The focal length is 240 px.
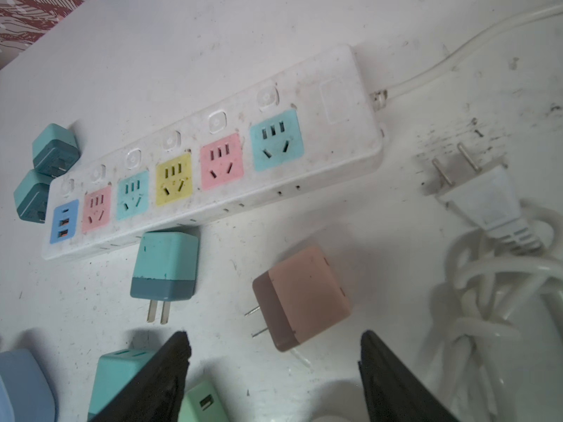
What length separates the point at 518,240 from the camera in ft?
0.369

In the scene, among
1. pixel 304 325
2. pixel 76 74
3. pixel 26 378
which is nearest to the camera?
pixel 304 325

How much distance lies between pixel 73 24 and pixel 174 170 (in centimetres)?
39.9

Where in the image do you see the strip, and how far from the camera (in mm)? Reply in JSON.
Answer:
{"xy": [216, 157], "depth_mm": 168}

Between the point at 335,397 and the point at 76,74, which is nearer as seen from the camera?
the point at 335,397

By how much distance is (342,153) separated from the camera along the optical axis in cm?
13.8

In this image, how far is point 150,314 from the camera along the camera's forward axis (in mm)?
175

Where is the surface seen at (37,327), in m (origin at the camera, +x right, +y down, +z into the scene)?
(-0.251, 0.111, 0.236)

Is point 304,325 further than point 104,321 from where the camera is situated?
No

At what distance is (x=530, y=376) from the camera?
114 mm

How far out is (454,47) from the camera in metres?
0.159

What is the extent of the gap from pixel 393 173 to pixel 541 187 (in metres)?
0.070

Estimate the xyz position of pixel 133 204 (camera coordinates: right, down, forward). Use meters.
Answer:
(-0.118, -0.005, 0.185)

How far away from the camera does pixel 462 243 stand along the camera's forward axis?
135 mm

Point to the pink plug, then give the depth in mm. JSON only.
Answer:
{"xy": [303, 295], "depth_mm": 132}

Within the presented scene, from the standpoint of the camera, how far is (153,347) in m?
0.187

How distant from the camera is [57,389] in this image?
20.9 centimetres

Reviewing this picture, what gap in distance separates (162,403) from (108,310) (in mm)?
181

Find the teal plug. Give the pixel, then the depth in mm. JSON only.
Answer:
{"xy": [164, 266], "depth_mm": 166}

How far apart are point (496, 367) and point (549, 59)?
0.161 m
